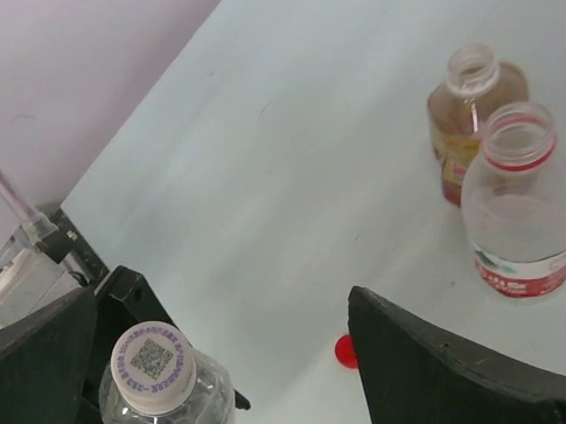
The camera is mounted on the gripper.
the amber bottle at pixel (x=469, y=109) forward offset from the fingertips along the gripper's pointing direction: 0.184 metres
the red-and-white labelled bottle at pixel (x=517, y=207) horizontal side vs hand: right
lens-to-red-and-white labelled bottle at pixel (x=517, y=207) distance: 0.246 metres
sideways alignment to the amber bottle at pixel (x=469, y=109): right: 0.168 metres
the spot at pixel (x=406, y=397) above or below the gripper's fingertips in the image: below
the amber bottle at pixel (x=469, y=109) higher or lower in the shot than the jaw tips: higher
